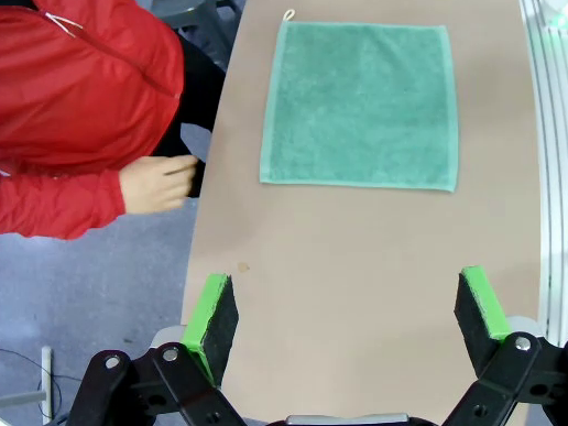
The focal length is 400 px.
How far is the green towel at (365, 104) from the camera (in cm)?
73.8
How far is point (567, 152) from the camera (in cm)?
80.5
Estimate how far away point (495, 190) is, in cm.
65.2
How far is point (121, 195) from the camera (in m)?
0.517
